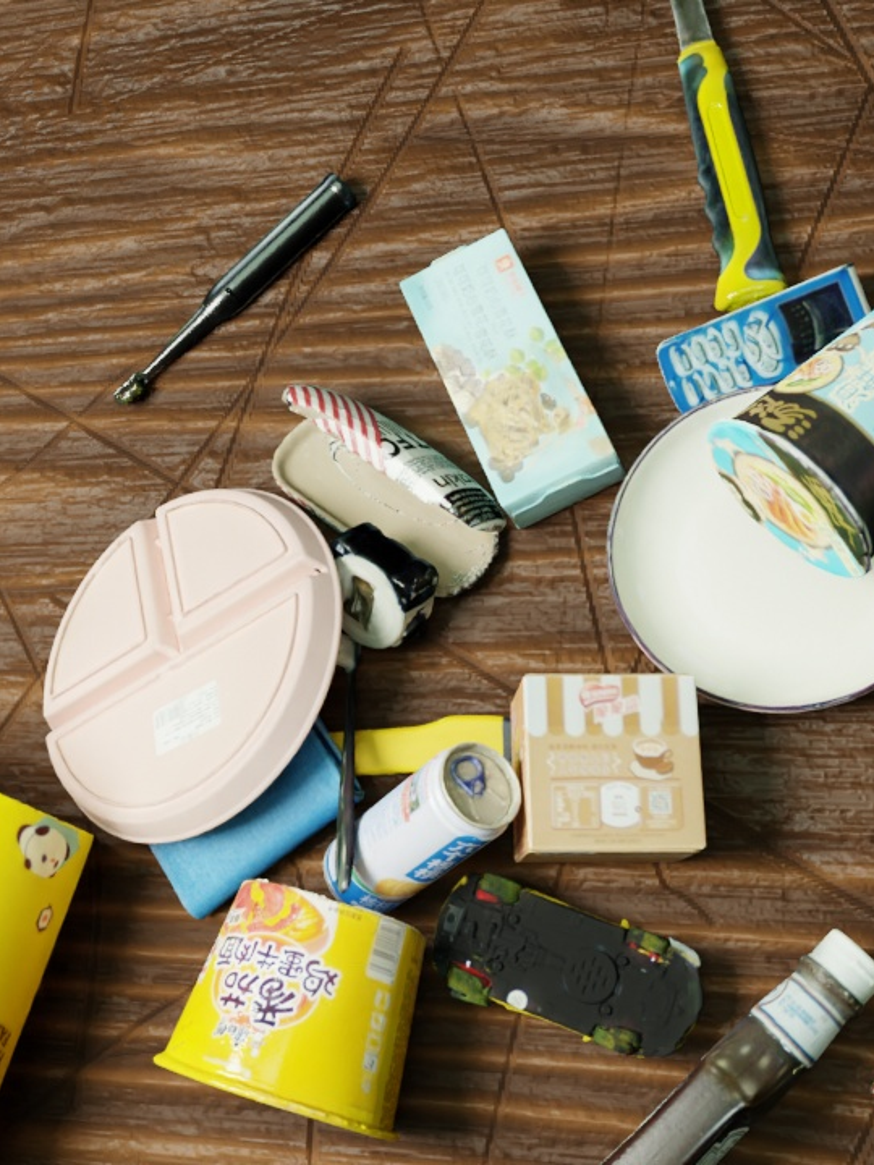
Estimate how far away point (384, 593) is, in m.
0.876
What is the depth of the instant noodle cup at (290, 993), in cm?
81.3
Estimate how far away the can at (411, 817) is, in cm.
81.6
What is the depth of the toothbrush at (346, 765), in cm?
85.9
